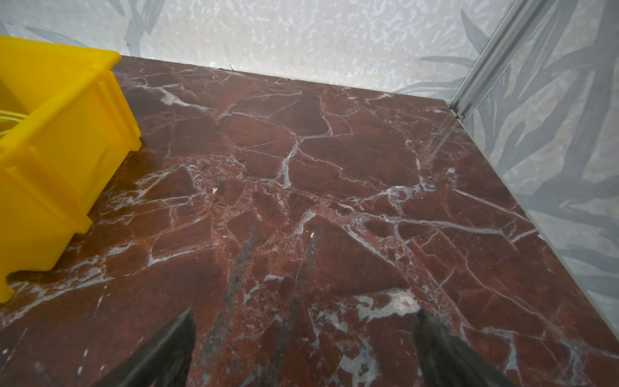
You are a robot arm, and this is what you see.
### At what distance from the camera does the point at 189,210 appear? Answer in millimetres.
195 mm.

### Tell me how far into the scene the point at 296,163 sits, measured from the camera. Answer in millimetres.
249 mm.

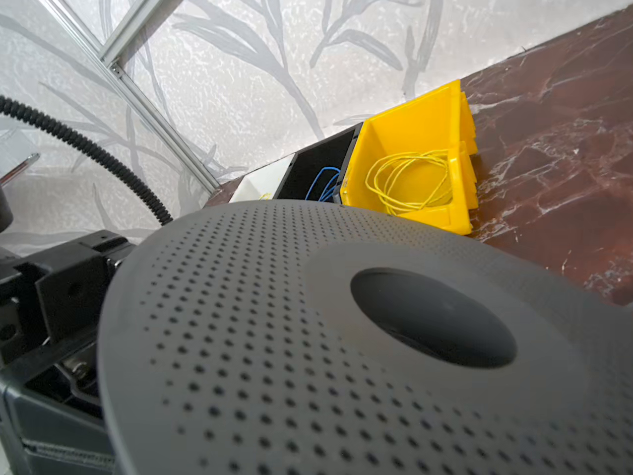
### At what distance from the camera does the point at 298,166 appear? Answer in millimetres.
516 mm.

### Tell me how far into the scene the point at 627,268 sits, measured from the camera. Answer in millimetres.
258 mm.

